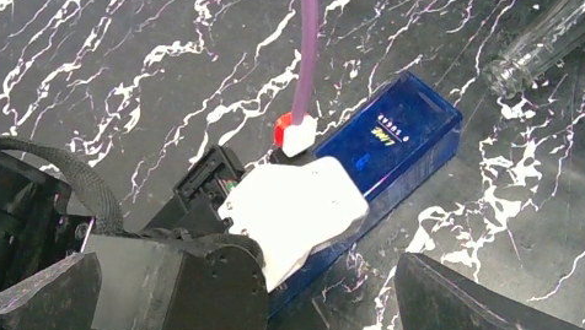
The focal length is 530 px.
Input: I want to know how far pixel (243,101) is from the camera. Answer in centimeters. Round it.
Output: 50 cm.
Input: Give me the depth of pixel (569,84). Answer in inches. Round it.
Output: 17 in.
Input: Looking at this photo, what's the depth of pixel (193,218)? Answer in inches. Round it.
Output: 12 in.
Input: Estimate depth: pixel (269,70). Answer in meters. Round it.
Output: 0.51 m.
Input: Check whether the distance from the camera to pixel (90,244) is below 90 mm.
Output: No.
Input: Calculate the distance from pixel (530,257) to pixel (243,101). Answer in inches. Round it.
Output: 11 in.
